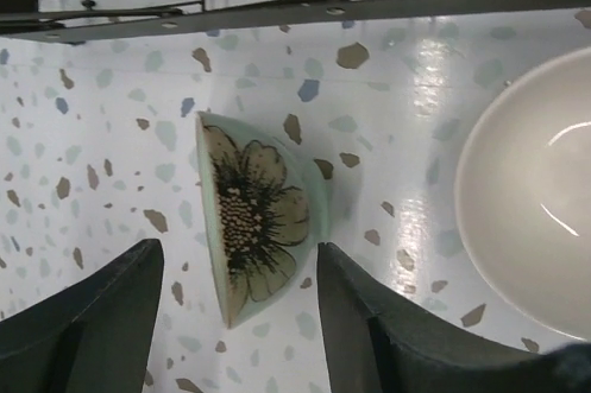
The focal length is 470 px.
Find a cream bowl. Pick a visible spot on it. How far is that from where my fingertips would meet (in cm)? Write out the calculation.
Where the fingertips would meet: pixel (238, 251), depth ~ 14.8 cm
Cream bowl: pixel (546, 183), depth ~ 23.3 cm
Ahead = object depth - fingertip depth = 23.3 - 14.8 = 8.5 cm
Right of the fingertips ~ 15.1 cm
Down from the fingertips ~ -2.0 cm
Total distance = sqrt(ahead**2 + right**2 + down**2) = sqrt(8.5**2 + 15.1**2 + (-2.0)**2) = 17.4 cm
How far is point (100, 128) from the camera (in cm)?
36.7
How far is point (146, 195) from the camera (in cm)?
35.5
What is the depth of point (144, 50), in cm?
33.5
